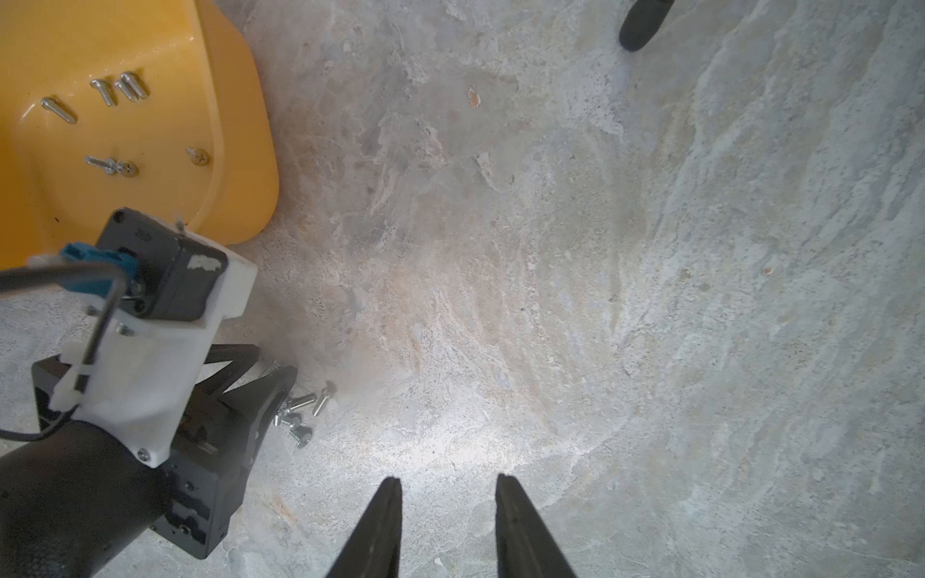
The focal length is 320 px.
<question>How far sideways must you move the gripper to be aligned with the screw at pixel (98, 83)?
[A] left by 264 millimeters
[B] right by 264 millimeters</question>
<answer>A</answer>
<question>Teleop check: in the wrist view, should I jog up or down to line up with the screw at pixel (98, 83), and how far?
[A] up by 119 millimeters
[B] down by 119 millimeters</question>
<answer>A</answer>
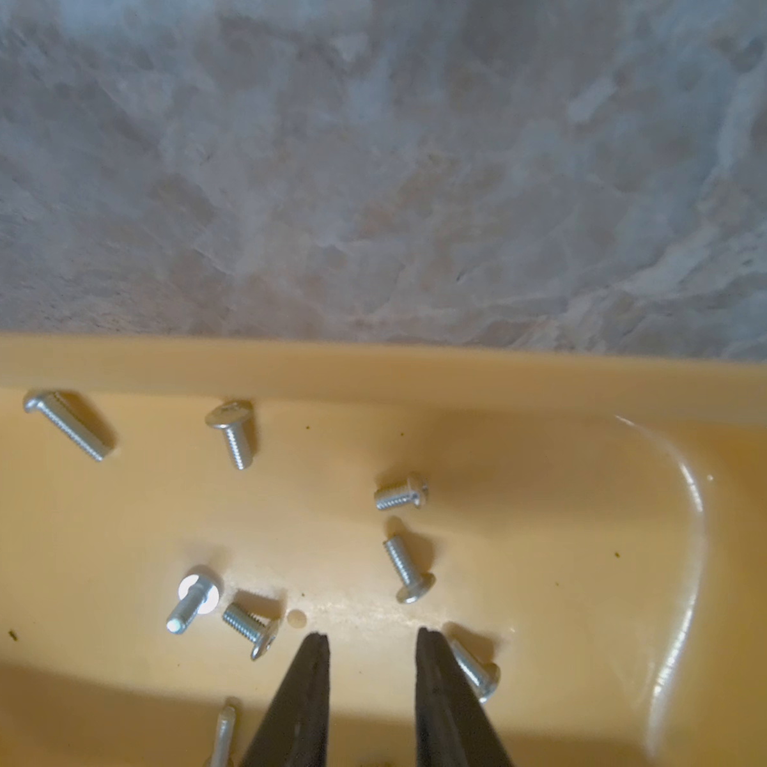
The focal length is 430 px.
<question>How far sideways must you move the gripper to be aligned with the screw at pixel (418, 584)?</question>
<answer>right by 12 millimeters</answer>
